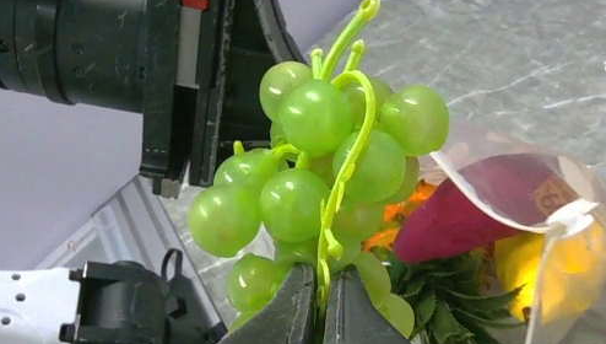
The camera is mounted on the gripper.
Q: What's the camera depth reading for point column 107, row 205?
A: 71.6 centimetres
Q: Give me the range from the camera to point column 145, row 58.
A: 19.3 centimetres
Q: How far does the camera sit from point column 63, row 322?
A: 38.3 centimetres
Q: which one closer to camera, point column 26, row 246 or point column 204, row 199?
A: Point column 204, row 199
Q: In this photo, does point column 567, row 116 lie less than 20 centimetres from the point the shot was taken from? True or false?
A: False
